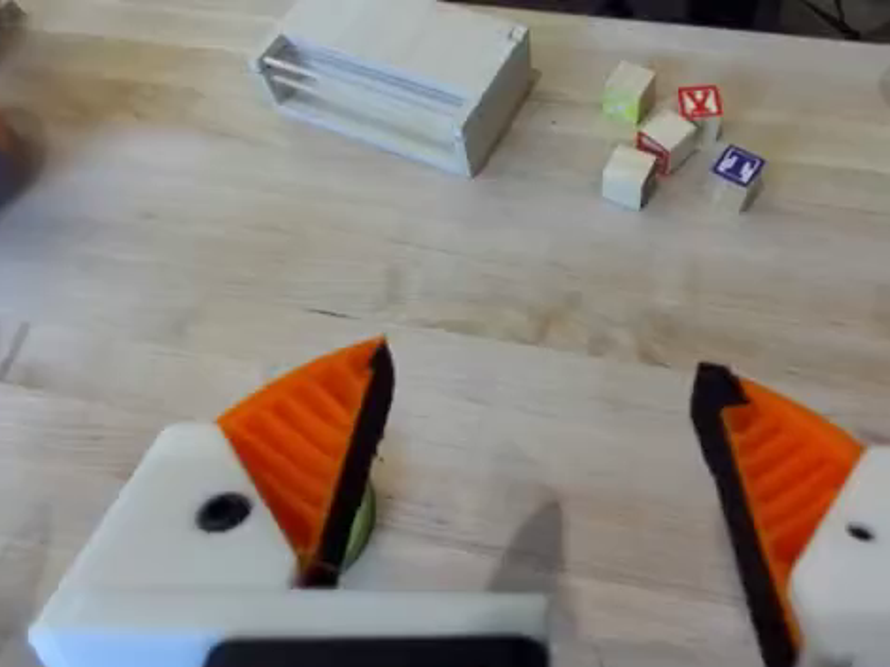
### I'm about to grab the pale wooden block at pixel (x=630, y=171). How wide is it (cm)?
About 3.7 centimetres

